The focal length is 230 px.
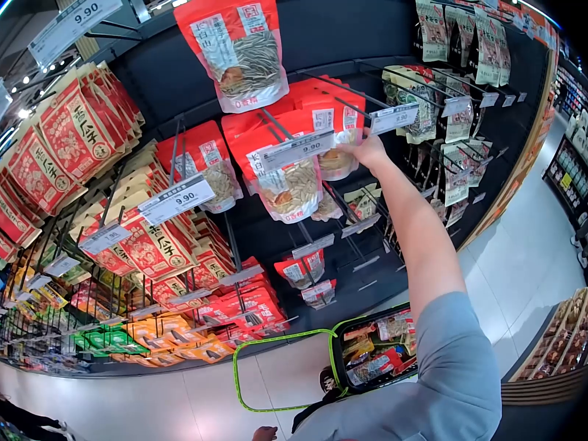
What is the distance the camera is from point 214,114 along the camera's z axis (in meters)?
0.566

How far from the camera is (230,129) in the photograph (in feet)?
1.496

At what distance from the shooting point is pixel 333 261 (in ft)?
4.465

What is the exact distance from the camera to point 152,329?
773 mm

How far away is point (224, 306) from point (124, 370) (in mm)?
1205

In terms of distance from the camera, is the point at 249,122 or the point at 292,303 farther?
the point at 292,303

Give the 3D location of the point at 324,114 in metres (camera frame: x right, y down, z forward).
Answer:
(0.072, -0.234, 0.460)

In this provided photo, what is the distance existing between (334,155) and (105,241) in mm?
507

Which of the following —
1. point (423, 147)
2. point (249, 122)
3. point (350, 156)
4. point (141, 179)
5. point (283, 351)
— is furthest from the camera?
point (283, 351)

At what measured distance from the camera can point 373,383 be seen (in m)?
0.797

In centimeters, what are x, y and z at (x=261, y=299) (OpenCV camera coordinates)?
(-11.8, 29.8, 81.3)

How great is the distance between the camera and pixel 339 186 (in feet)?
3.230

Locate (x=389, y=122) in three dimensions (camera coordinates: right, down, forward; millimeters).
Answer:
(151, -151, 306)

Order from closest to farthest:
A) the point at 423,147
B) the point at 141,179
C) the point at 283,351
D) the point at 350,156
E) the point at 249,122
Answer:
the point at 141,179, the point at 249,122, the point at 350,156, the point at 423,147, the point at 283,351

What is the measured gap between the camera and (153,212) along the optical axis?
254 millimetres

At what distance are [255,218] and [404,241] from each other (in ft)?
2.651

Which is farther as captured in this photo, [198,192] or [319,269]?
[319,269]

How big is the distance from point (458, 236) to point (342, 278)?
2.477 ft

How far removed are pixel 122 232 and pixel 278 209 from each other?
0.338 m

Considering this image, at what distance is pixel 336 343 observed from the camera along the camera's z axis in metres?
0.888

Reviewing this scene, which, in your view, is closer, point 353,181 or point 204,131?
point 204,131

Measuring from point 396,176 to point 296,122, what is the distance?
0.216 metres

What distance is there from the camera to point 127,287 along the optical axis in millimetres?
757
